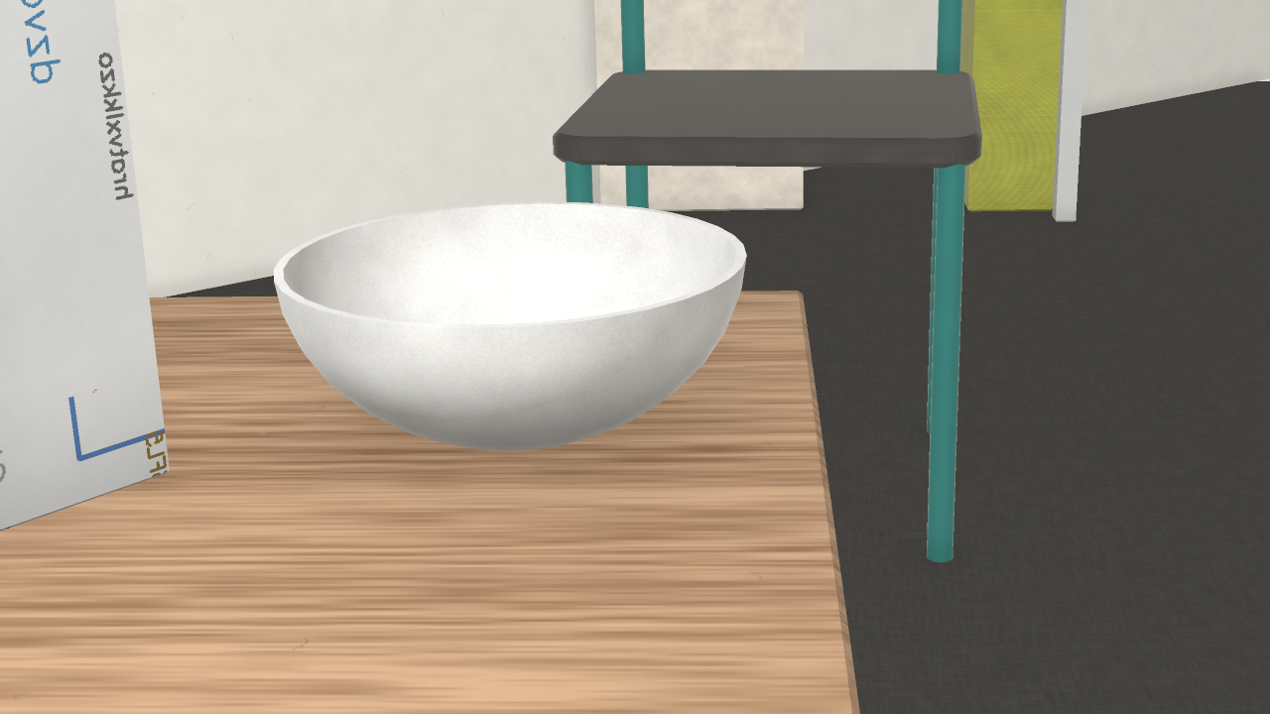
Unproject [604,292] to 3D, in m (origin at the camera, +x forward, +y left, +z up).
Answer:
(0.621, 0.011, 0.023)

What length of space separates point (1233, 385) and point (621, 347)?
207.9 cm

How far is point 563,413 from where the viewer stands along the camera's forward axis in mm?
514

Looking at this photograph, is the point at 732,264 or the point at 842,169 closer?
the point at 732,264

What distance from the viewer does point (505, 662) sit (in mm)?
418

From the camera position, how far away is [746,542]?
0.479 m

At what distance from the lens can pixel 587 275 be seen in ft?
2.051

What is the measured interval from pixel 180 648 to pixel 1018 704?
51.26 inches

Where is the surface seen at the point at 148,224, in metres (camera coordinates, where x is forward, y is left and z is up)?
(2.913, 0.793, 0.216)

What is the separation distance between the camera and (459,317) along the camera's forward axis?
2.034ft

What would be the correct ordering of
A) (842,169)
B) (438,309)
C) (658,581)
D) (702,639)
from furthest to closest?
1. (842,169)
2. (438,309)
3. (658,581)
4. (702,639)

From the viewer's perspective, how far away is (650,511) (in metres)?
0.501

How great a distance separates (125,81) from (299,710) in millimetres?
2593

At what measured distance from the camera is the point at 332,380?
0.533 metres

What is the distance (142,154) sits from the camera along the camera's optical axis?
2.878 meters

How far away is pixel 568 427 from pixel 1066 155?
9.343ft

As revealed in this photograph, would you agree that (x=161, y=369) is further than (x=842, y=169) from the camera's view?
No
